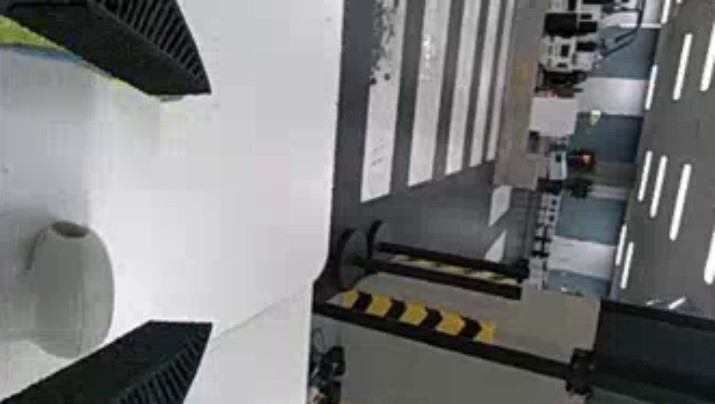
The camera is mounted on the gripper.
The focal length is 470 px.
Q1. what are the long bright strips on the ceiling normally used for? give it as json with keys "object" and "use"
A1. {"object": "ceiling lights", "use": "lighting up the room"}

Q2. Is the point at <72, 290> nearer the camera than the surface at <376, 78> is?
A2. yes

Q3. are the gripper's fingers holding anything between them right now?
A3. no, nothing's gripped

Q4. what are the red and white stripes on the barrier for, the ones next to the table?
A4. the stripes on that barrier are actually yellow and black, not red and white.

